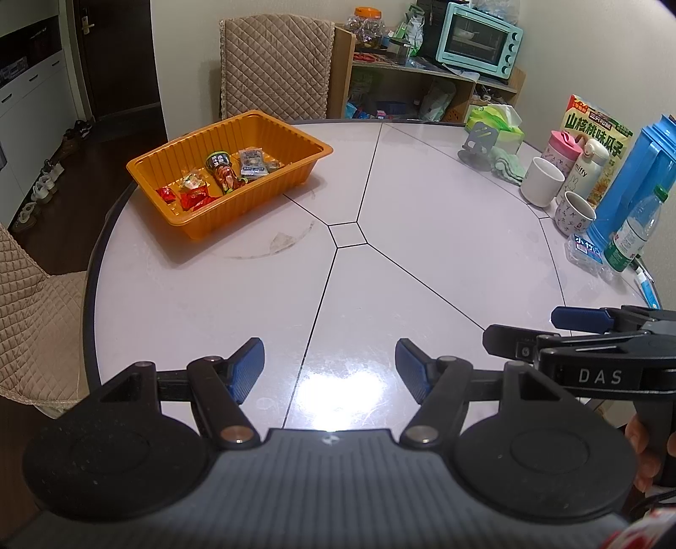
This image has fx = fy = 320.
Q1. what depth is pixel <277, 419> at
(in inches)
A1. 11.0 inches

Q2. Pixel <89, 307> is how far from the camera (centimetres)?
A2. 32.2 centimetres

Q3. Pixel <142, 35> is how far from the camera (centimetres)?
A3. 177.6 centimetres

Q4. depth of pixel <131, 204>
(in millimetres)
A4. 449 millimetres

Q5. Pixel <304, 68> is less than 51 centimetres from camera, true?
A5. No

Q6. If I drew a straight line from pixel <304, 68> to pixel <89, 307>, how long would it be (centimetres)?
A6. 112.5 centimetres

